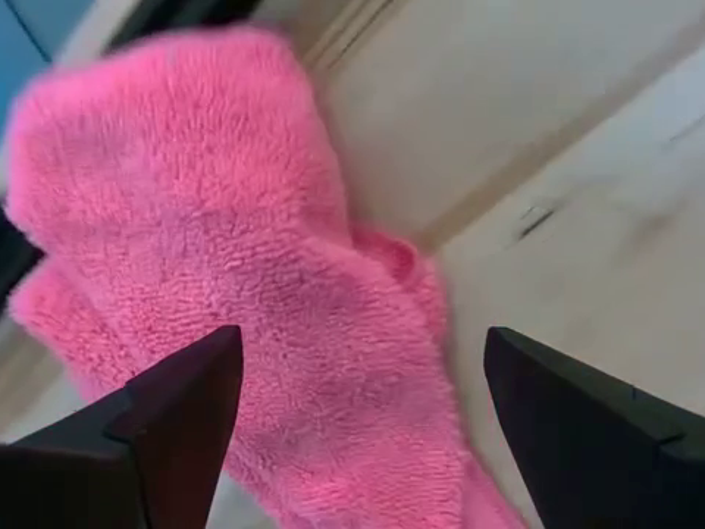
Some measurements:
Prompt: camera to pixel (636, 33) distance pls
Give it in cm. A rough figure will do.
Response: 13 centimeters

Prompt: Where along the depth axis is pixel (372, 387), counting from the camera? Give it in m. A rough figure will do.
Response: 0.15 meters

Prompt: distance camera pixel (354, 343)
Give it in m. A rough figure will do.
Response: 0.14 meters

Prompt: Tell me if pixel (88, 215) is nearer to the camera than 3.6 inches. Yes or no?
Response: No

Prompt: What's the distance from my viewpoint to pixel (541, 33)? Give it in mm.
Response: 130 millimeters

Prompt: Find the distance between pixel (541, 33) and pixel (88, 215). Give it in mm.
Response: 136 millimeters

